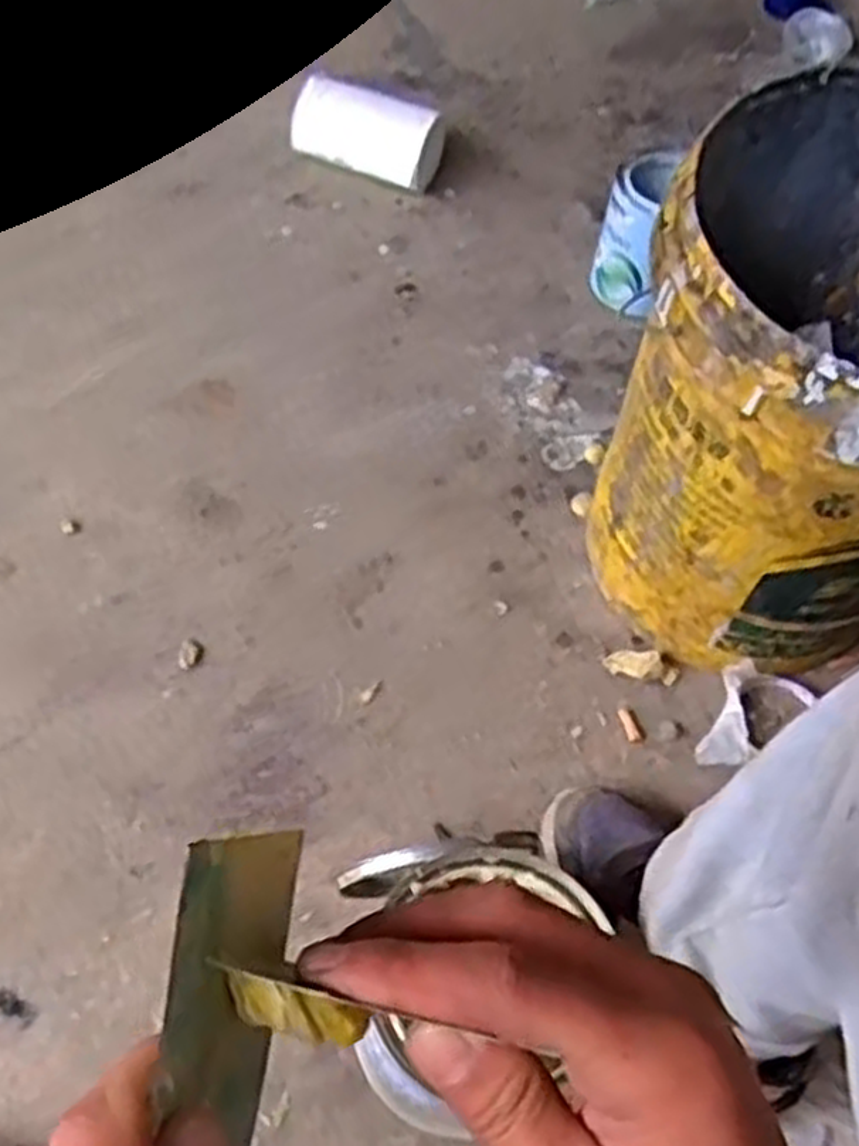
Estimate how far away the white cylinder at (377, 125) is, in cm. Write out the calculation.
Opposite edges: (294, 105), (442, 155)
Actual size ≈ 17.9 cm
Size in pixels = √((442 - 294)² + (155 - 105)²) = 156 px
Focal length ≈ 1080 px
Depth = focal length × actual size / size in pixels = 1080 × 17.9 / 156 = 123.9 cm
